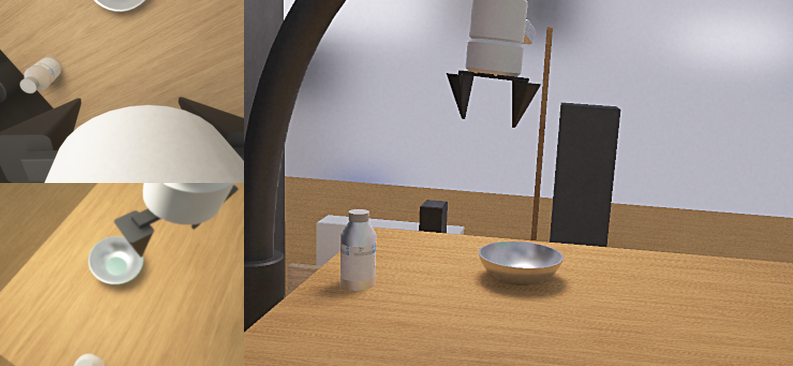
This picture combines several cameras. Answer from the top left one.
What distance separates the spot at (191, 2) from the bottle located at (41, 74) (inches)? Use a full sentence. The real-world distance between the spot at (191, 2) and the bottle located at (41, 74) is approximately 14 inches.
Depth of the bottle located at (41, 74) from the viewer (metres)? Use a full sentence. The range from the camera to the bottle located at (41, 74) is 0.32 metres.
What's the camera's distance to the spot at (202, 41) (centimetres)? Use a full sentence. The distance between the lens and the spot at (202, 41) is 37 centimetres.
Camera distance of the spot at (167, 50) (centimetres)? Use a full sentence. The distance between the lens and the spot at (167, 50) is 38 centimetres.
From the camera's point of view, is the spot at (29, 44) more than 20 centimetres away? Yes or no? yes
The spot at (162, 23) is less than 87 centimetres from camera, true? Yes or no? yes
